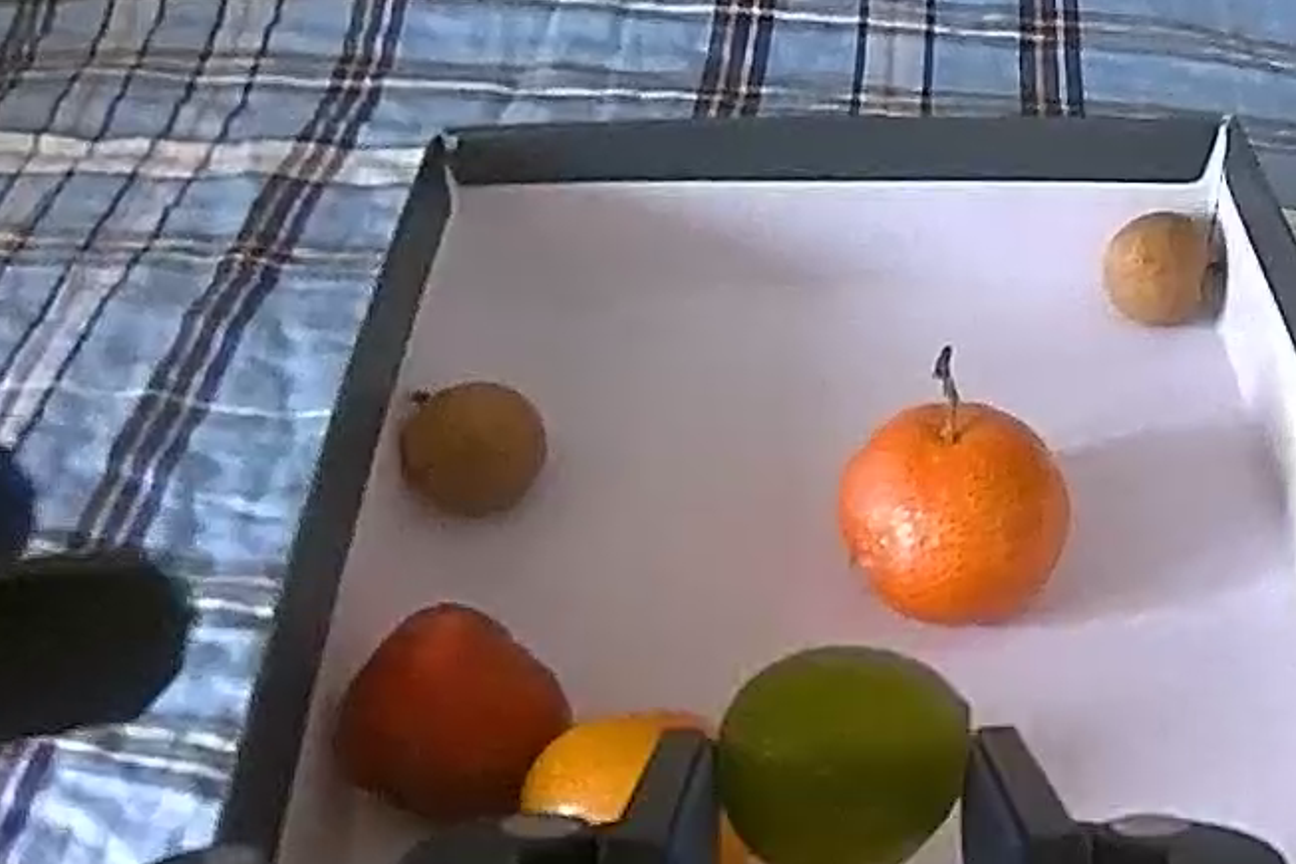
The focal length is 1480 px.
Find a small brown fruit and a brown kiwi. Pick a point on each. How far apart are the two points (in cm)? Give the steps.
Small brown fruit: pixel (1157, 267), depth ≈ 30.3 cm
Brown kiwi: pixel (472, 449), depth ≈ 26.3 cm
Difference across the image ≈ 13.8 cm
Depth difference = 30.3 − 26.3 = 4.0 cm
Straight-line distance = √(difference across the image² + depth difference²) = √(13.8² + 4.0²) = 14.4 cm
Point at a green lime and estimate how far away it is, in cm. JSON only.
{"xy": [843, 763], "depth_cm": 13.5}
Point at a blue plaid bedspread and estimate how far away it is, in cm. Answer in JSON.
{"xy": [54, 138], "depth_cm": 37.8}
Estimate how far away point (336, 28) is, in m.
0.40
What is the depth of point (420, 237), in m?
0.28
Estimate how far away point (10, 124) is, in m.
0.38
